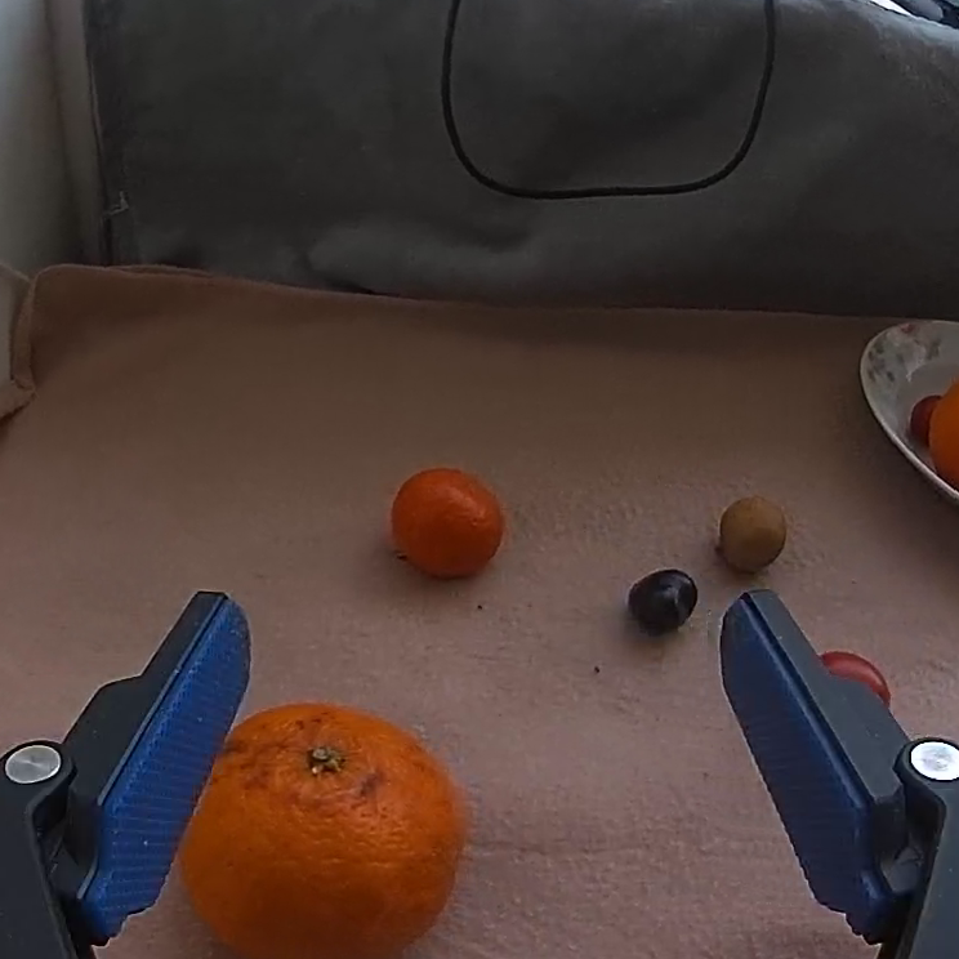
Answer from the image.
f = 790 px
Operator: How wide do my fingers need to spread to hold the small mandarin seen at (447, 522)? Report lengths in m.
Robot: ~0.042m
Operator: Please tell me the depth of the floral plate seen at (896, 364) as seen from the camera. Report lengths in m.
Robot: ~0.387m
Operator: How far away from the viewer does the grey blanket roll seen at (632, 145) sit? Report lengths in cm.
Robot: ~36.9cm
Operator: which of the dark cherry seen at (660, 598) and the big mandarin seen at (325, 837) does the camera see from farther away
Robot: the dark cherry
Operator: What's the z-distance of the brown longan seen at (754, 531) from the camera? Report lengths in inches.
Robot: ~11.3in
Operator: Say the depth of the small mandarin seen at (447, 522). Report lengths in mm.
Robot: ~274mm
